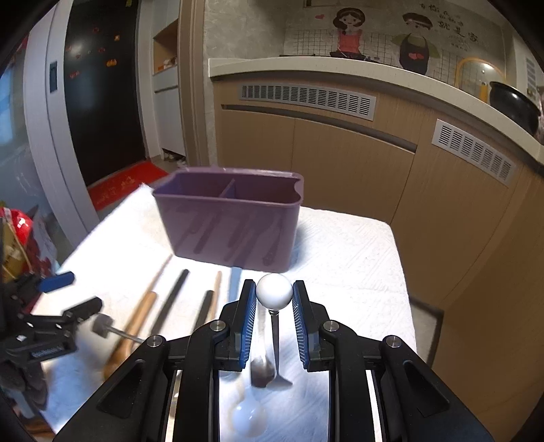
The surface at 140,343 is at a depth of 0.18 m.
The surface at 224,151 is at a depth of 1.06 m.
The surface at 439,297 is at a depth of 0.62 m.
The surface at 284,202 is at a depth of 0.29 m.
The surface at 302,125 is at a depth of 0.70 m.
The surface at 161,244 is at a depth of 0.31 m.
